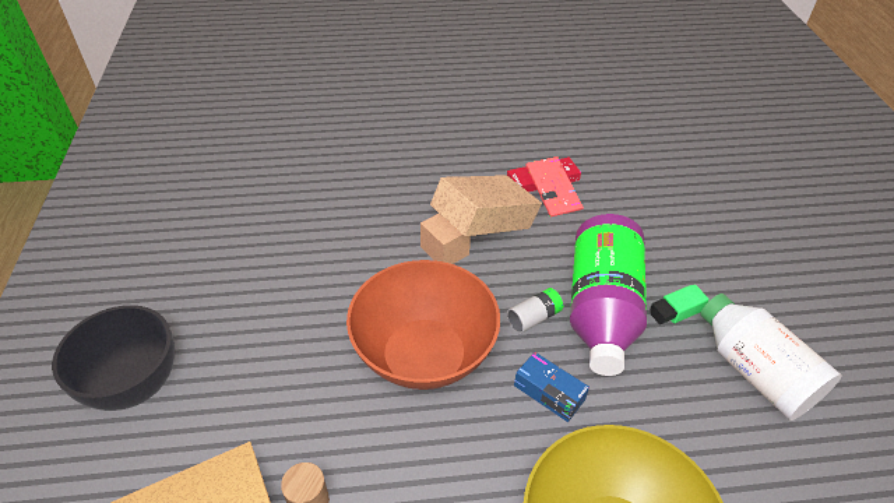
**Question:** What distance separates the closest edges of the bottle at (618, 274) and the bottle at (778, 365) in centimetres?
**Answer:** 5.4 centimetres

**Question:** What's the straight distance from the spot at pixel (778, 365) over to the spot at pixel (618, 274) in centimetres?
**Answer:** 15.3 centimetres

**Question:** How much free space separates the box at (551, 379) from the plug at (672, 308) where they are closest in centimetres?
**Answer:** 11.8 centimetres

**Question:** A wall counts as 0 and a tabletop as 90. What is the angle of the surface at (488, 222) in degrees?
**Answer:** 0 deg

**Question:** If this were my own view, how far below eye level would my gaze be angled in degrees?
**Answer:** 46 deg

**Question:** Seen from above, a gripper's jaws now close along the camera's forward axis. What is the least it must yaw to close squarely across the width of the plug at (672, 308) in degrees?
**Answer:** 26 deg

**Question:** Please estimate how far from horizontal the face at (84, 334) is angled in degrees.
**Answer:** 82 deg

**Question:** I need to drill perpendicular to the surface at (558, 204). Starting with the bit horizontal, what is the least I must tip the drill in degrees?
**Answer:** 75 deg

